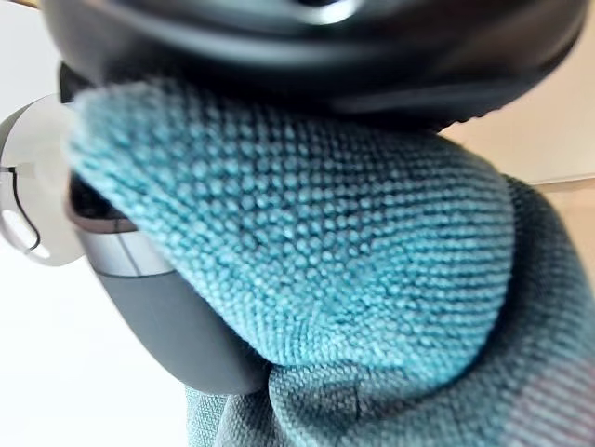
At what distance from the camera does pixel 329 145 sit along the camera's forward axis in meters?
0.051

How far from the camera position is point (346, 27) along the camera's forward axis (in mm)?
42

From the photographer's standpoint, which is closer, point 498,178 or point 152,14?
point 152,14

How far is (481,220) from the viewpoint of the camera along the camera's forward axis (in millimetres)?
57

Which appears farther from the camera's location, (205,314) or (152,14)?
(205,314)

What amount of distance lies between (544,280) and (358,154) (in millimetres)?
47

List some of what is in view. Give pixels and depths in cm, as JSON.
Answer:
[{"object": "fabric", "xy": [325, 262], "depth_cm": 5.3}]

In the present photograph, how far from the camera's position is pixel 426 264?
0.179 ft

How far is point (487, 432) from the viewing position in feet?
0.201

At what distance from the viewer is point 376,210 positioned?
0.174ft

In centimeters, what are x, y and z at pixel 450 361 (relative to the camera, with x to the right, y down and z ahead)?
(2.9, 2.7, 5.6)

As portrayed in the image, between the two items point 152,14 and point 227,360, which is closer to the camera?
point 152,14

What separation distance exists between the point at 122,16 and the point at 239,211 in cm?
3.4

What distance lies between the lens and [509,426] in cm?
6.1

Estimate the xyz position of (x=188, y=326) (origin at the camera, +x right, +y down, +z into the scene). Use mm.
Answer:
(-25, 22, 62)

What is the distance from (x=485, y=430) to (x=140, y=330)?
0.080m

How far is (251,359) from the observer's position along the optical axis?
0.214ft
